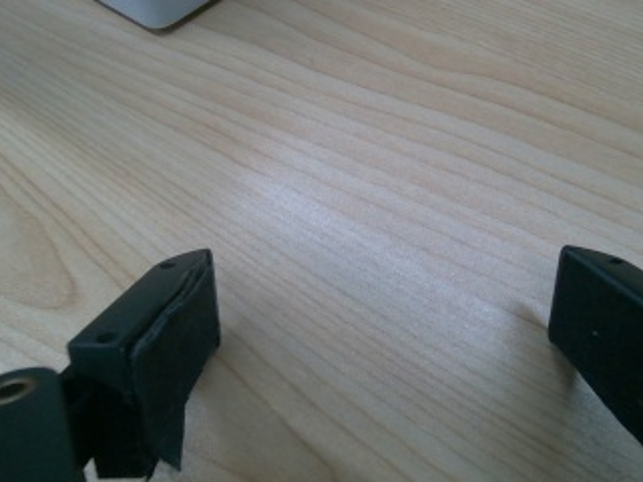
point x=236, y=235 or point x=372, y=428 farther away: point x=236, y=235
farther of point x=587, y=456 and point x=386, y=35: point x=386, y=35
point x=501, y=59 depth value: 0.148 metres
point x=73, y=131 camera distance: 0.139 metres
